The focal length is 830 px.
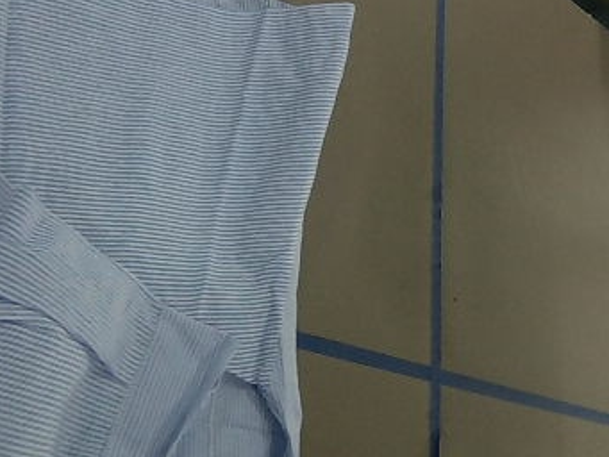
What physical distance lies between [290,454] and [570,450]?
303 millimetres

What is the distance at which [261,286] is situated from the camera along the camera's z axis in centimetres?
45.2

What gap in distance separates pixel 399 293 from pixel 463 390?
0.086m

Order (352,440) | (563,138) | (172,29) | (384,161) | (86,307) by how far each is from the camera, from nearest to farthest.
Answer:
(86,307), (172,29), (352,440), (384,161), (563,138)

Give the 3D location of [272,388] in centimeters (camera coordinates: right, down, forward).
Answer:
(-1.7, 8.5, 44.1)

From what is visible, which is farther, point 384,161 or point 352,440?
point 384,161

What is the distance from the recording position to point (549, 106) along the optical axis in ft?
2.418

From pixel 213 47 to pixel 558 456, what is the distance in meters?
0.402

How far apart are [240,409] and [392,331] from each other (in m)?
0.136

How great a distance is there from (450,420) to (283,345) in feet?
0.531

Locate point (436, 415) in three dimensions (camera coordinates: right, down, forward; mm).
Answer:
(86, 122, 544)

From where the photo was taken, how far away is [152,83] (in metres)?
0.437

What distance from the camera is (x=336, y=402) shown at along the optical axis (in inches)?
19.14

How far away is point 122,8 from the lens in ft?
1.421

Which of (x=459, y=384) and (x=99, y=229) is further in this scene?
(x=459, y=384)

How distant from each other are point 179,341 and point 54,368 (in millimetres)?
79

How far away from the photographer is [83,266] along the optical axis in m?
0.367

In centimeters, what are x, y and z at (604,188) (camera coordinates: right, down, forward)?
(27.9, -3.7, 77.6)

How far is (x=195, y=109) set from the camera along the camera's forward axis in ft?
1.488

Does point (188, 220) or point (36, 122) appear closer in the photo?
point (36, 122)

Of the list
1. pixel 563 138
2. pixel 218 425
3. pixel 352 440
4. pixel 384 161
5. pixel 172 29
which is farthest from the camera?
pixel 563 138

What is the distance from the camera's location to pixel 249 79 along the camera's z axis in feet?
1.548

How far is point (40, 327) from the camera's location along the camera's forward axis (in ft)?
1.111
